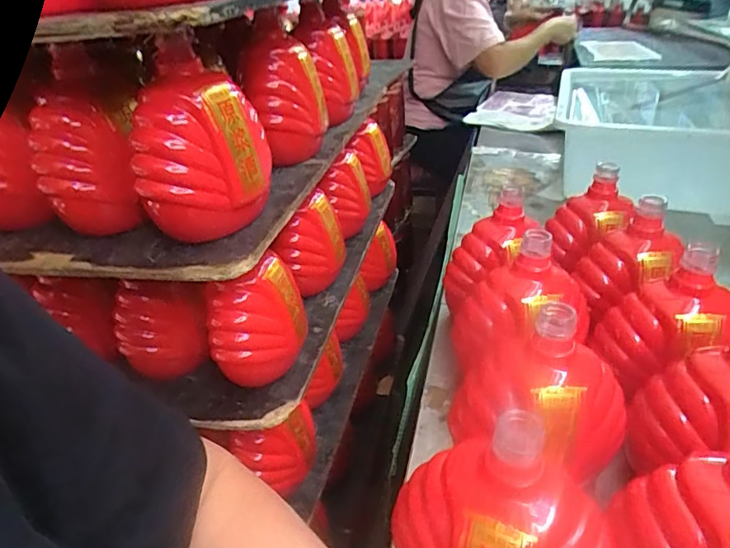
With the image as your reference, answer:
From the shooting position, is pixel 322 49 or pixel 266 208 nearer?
pixel 266 208

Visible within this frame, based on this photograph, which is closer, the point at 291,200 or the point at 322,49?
the point at 291,200

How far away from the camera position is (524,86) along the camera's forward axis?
1.149 m

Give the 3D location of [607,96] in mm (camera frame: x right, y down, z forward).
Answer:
(462, -337, 968)

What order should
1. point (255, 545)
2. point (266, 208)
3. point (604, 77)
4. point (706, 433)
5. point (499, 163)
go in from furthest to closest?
point (499, 163) → point (604, 77) → point (266, 208) → point (706, 433) → point (255, 545)

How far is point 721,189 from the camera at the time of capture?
0.819 m

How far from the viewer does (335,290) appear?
67.3 centimetres

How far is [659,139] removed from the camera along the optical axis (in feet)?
2.328

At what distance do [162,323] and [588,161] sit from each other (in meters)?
0.695

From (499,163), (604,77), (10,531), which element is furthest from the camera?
(499,163)

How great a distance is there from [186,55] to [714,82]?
35.25 inches

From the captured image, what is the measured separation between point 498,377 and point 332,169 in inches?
16.54

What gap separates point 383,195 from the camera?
2.954 ft

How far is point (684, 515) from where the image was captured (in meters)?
0.297

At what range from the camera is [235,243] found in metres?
0.424

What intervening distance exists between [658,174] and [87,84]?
79.1 centimetres

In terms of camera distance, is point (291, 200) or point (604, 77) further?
point (604, 77)

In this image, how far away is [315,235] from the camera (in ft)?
2.001

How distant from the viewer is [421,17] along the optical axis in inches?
41.08

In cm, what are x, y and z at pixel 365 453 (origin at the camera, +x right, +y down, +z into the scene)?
(0.1, 32.0, 90.5)

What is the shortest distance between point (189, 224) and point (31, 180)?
166mm

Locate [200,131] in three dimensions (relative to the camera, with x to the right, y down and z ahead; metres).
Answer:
(-0.123, -0.106, 0.380)

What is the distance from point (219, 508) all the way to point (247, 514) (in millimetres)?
16
